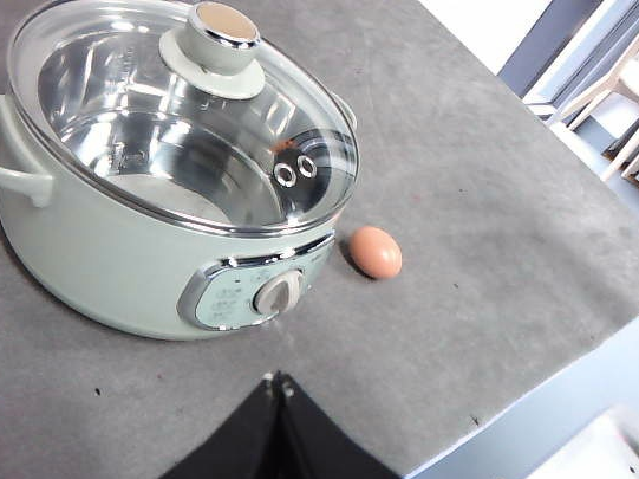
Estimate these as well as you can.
Q1. If this photo were mirrored by mistake, on which side of the knob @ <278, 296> would the egg @ <376, 251> appear, left or right?
(1) left
(2) right
A1. 1

Q2. If a pointer landed on the knob when it was meant for the egg @ <376, 251>, which direction would correct it, right or left?
(1) left
(2) right
A2. 2

Q3. With one ping from a sonar on the camera, would it pick up the echo off the knob before the one off the egg @ <376, 251>?
(1) yes
(2) no
A3. 1

Q4. If the egg @ <376, 251> and the knob swapped places, would the egg @ <376, 251> look smaller to the camera afterward?
(1) no
(2) yes
A4. 1

